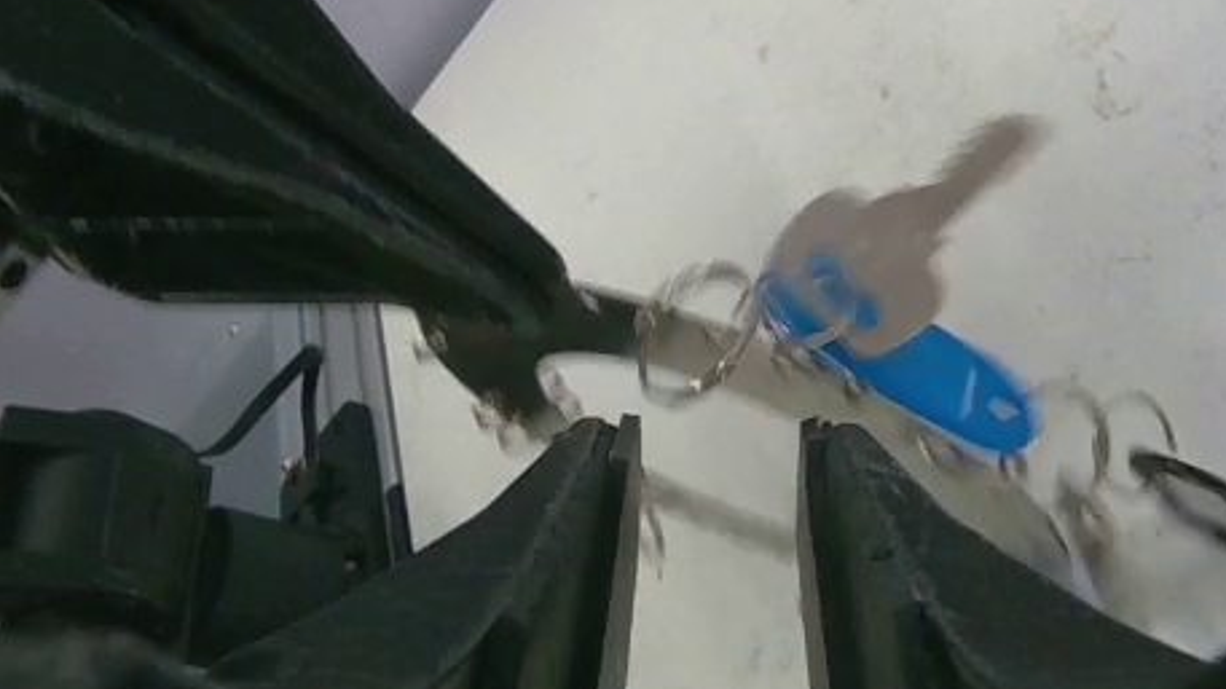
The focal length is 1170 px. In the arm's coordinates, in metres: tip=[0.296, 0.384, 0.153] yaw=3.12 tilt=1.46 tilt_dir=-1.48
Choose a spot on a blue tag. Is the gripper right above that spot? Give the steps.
Blue tag: at (942, 379)
Spot straight below the gripper: (1216, 647)
Gap right in the image: about 0.010 m, after correcting for the viewing angle (in raw pixels, the point is left of the landing spot)
Gap up in the image: about 0.019 m
Image right, in the arm's axes = (cos(yaw), sin(yaw)) = (cos(3.12), sin(3.12)) = (-1.000, 0.022)
Image up, in the arm's axes = (-sin(yaw), cos(yaw)) = (-0.022, -1.000)
Move = gap right * image right + gap up * image up = 0.010 * (-1.000, 0.022) + 0.019 * (-0.022, -1.000) = (-0.010, -0.019) m
New position = tip + move = (0.296, 0.384) + (-0.010, -0.019) = (0.286, 0.365) m
Length of the move = sqrt((-0.010)^2 + (-0.019)^2) = 0.021 m
Lined up (within 0.02 m)? 0.021 >= 0.02, so no
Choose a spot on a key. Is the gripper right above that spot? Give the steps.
Key: at (854, 253)
Spot straight below the gripper: (1216, 647)
Gap right in the image: about 0.008 m, after correcting for the viewing angle (in raw pixels, the point is left of the landing spot)
Gap up in the image: about 0.034 m
Image right, in the arm's axes = (cos(yaw), sin(yaw)) = (cos(3.12), sin(3.12)) = (-1.000, 0.022)
Image up, in the arm's axes = (-sin(yaw), cos(yaw)) = (-0.022, -1.000)
Move = gap right * image right + gap up * image up = 0.008 * (-1.000, 0.022) + 0.034 * (-0.022, -1.000) = (-0.009, -0.034) m
New position = tip + move = (0.296, 0.384) + (-0.009, -0.034) = (0.287, 0.350) m
Length of the move = sqrt((-0.009)^2 + (-0.034)^2) = 0.035 m
Lined up (within 0.02 m)? 0.035 >= 0.02, so no
